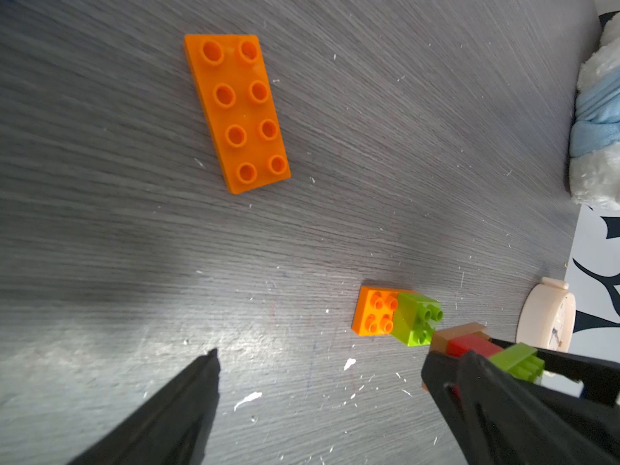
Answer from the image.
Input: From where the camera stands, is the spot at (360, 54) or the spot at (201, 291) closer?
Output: The spot at (201, 291), I think.
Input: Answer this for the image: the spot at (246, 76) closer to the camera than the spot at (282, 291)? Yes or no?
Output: yes
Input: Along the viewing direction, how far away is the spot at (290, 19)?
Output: The spot at (290, 19) sits about 13.6cm away.
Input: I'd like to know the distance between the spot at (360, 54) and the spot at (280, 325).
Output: Around 16.7cm.
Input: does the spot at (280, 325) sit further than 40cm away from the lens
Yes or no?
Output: no
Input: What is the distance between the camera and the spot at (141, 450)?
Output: 6.7cm or so.
